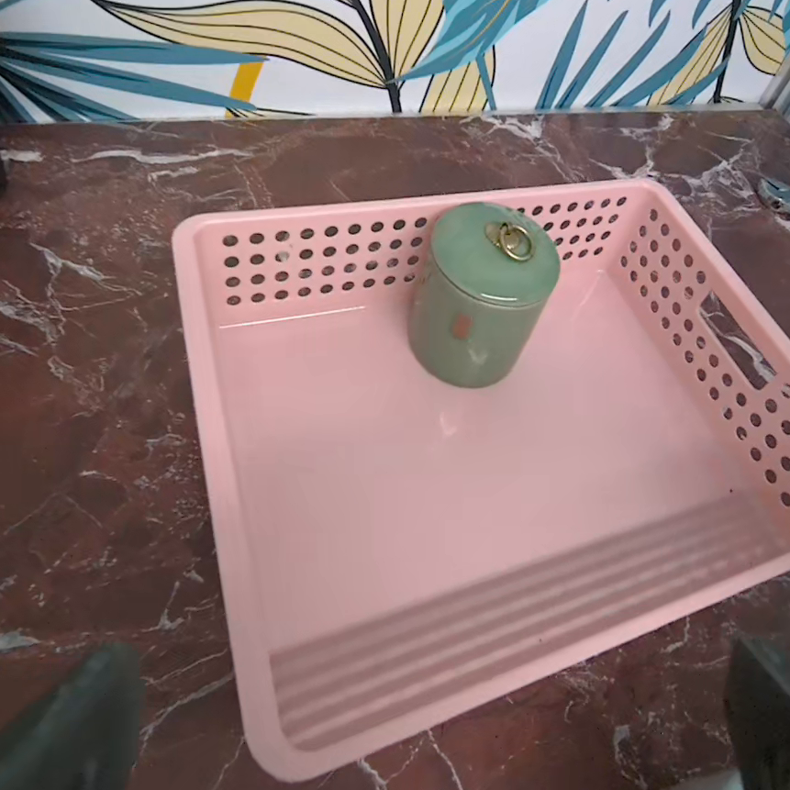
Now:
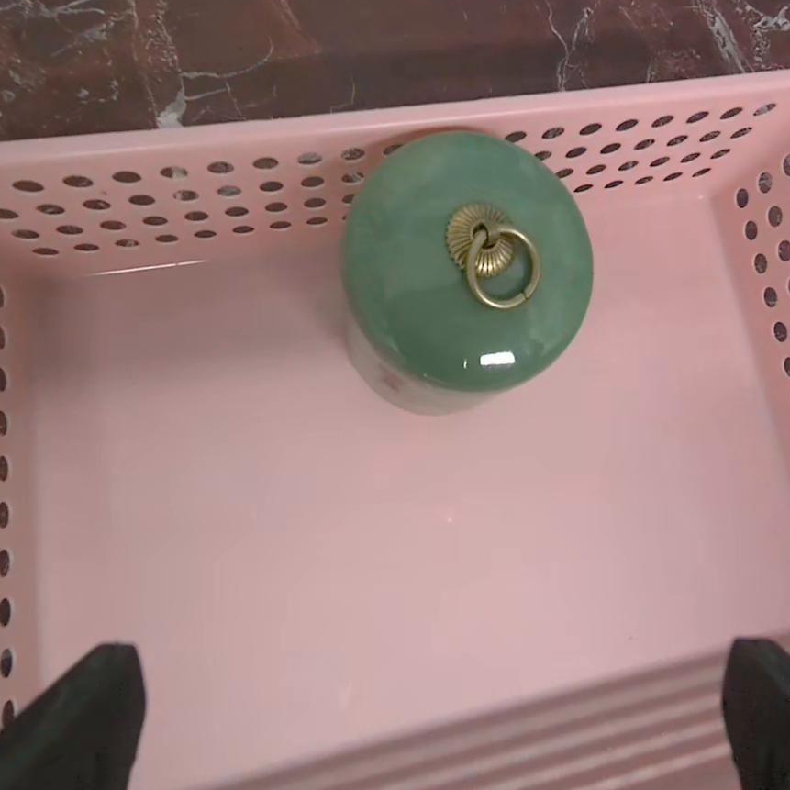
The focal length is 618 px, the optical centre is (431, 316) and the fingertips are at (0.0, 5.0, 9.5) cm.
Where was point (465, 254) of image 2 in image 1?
[497, 238]
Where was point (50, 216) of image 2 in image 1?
[254, 266]
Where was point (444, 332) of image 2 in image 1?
[492, 273]
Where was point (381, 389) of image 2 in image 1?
[441, 365]
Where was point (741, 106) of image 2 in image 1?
[609, 198]
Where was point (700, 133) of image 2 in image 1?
[592, 218]
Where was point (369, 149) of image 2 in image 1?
[429, 217]
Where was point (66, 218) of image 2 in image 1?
[261, 268]
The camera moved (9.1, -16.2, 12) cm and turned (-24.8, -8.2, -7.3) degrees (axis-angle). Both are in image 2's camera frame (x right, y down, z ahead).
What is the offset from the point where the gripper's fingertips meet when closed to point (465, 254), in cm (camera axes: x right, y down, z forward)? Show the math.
In image 1: (497, 238)
Lens distortion: small
With the camera's turn undone = (497, 238) rotated by (24.8, 8.2, 7.3) degrees = (640, -59)
Parallax in y = -59 - 254 = -313 px
Pixels from centre = -59 - 316 = -375 px
Depth = (focal length * move down - pixels from centre * move ahead) / parallax = (618 * (-16.2) - (-375) * 12) / (-313) = (-10011.6 - (-4500)) / (-313) = -5511.6 / (-313) = 17.6 cm
Right of the camera = (x - centre x) * depth / focal length = (465 - 431) * 17.6 / 618 = 1.0 cm
Down from the camera = (y - centre y) * depth / focal length = (254 - 316) * 17.6 / 618 = -1.8 cm
Offset = (right, down, depth) - fingertips = (1.0, -1.8, 17.6) - (0.0, 5.0, 9.5) = (1.0, -6.8, 8.1) cm
Between the fingers? no
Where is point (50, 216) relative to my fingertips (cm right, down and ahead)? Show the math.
In image 1: (254, 266)
Lens distortion: small
With the camera's turn undone = (254, 266) rotated by (24.8, 8.2, 7.3) degrees = (356, -46)
Parallax in x = 356 - 50 = 306 px
Pixels from centre = 356 - 431 = -75 px
Depth = (focal length * move right - pixels from centre * move ahead) / parallax = (618 * 9.1 - (-75) * 12) / 306 = (5623.8 - (-900)) / 306 = 6523.8 / 306 = 21.3 cm
Right of the camera: about -13.1 cm
Down from the camera: about -3.2 cm
Offset = (right, down, depth) - fingertips = (-13.1, -3.2, 21.3) - (0.0, 5.0, 9.5) = (-13.1, -8.2, 11.8) cm
Between the fingers? no
